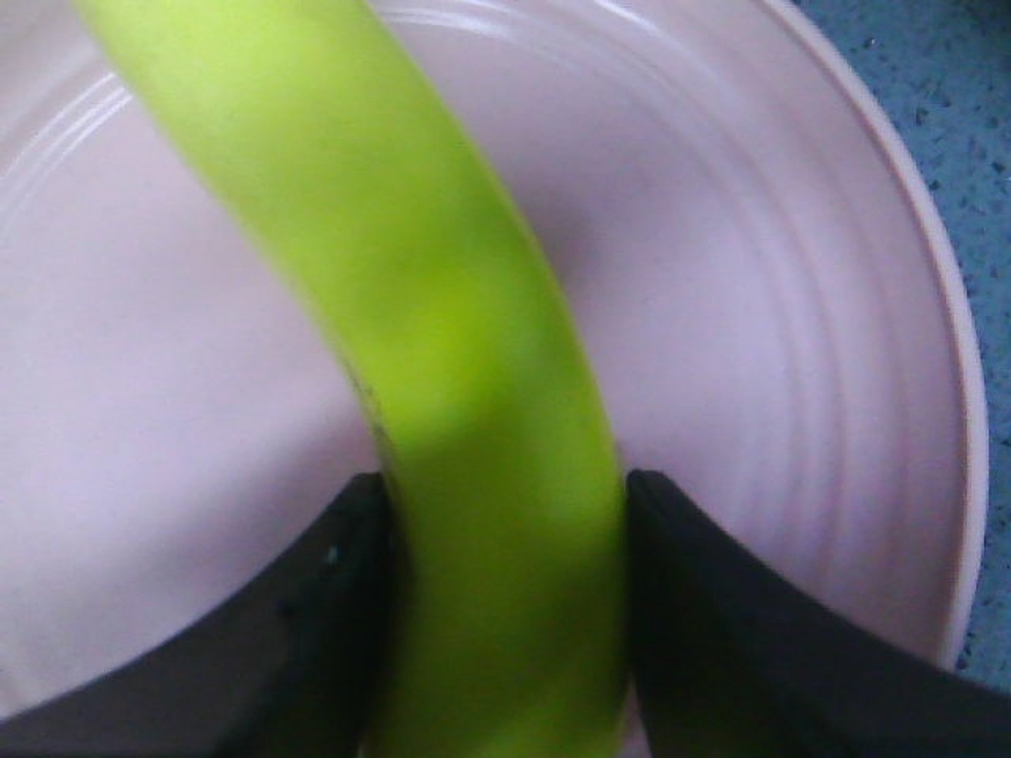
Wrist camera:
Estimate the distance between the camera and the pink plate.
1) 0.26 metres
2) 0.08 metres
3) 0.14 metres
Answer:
3) 0.14 metres
